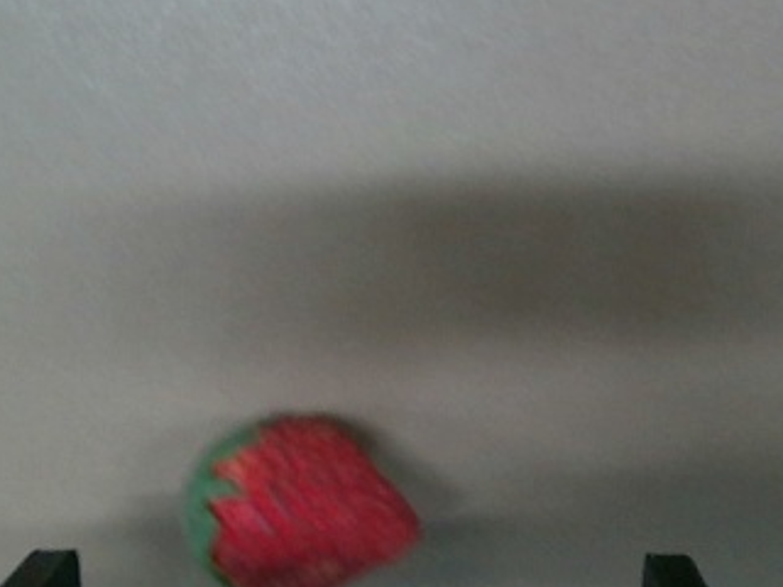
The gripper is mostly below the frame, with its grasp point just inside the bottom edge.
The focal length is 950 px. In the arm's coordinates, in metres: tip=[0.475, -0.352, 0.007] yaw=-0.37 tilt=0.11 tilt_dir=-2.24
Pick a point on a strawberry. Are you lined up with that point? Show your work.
Strawberry: at (294, 512)
Going straight down, the gripper lands at: (364, 574)
Error right in the picture ≈ -0.011 m
Error up in the picture ≈ 0.014 m
Picture right, in the arm's axes = (cos(yaw), sin(yaw)) = (cos(-0.37), sin(-0.37)) = (0.932, -0.362)
Picture up, in the arm's axes = (-sin(yaw), cos(yaw)) = (0.362, 0.932)
Move = error right × picture right + error up × picture up = -0.011 × (0.932, -0.362) + 0.014 × (0.362, 0.932) = (-0.005, 0.017) m
Target = tip + move = (0.475, -0.352) + (-0.005, 0.017) = (0.470, -0.335) m
Distance to move = √((-0.005)² + 0.017²) = 0.018 m
Lined up (within 0.02 m)? 0.018 < 0.02, so yes
